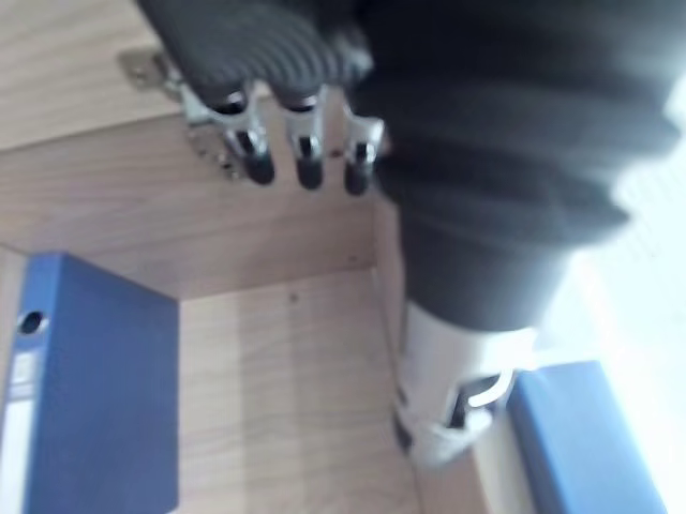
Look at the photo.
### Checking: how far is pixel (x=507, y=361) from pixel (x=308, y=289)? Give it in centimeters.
42.1 cm

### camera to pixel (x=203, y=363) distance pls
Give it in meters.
0.476 m

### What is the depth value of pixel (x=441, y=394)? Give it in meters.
0.101 m

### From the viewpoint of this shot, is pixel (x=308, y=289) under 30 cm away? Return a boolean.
false

